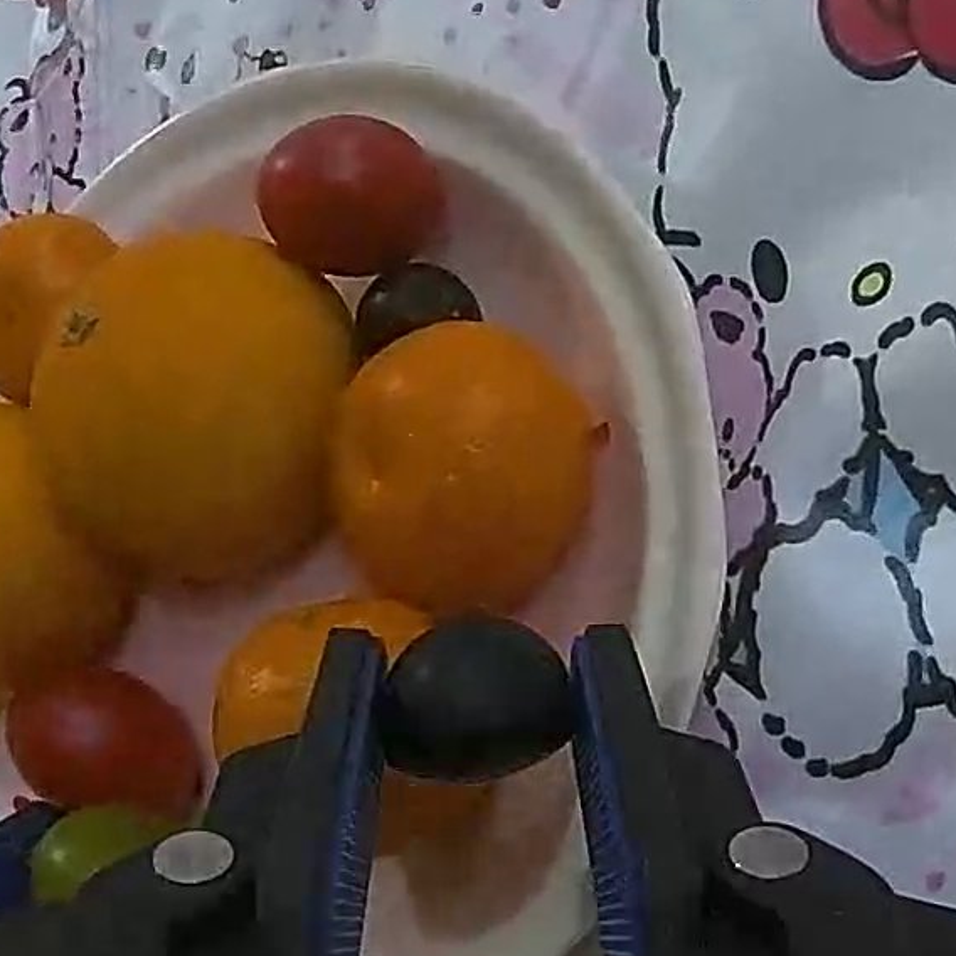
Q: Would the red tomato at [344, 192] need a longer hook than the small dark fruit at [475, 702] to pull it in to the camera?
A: Yes
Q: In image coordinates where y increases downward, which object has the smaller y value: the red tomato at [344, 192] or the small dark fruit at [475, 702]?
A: The red tomato
